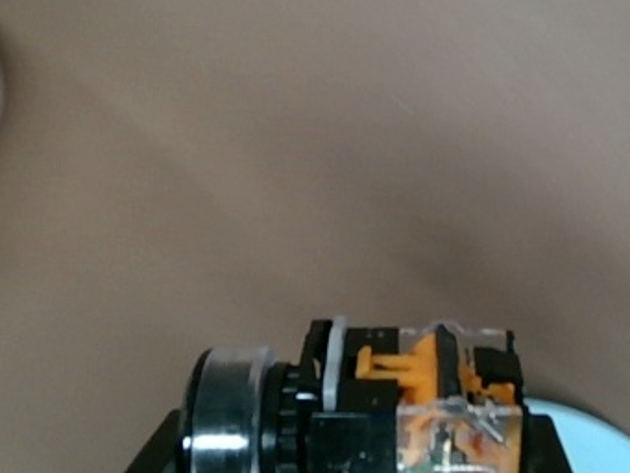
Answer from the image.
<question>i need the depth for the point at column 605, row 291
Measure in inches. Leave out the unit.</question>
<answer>12.7</answer>
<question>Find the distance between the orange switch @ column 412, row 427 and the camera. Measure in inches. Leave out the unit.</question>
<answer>5.4</answer>
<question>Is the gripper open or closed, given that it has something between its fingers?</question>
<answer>Closed</answer>
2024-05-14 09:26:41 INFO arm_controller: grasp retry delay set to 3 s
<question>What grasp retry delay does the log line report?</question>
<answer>The log line reports a grasp retry delay of 3 s.</answer>
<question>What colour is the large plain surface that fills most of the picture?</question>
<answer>Brown</answer>
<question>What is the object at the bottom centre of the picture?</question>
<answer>It is an electrical push-button or selector switch with a clear-covered contact block.</answer>
